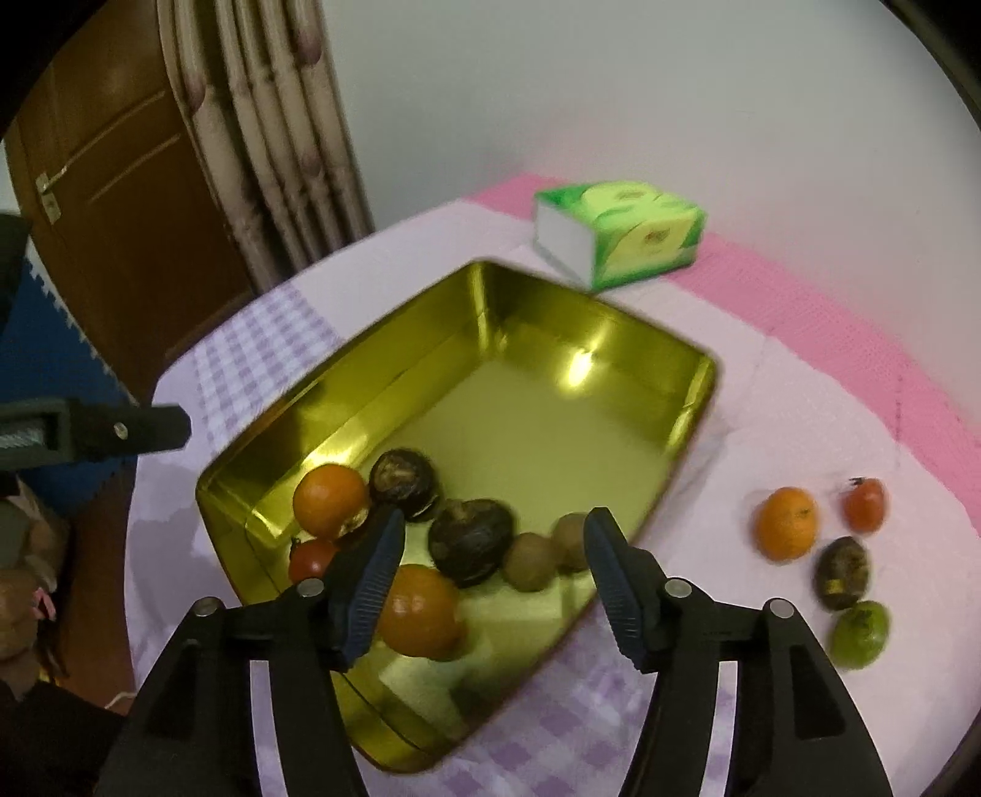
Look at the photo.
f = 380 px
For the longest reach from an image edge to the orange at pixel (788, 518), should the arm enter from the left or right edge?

left

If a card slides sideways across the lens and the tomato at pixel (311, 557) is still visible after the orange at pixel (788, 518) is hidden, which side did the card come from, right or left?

right

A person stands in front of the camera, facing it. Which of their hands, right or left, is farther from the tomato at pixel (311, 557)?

left

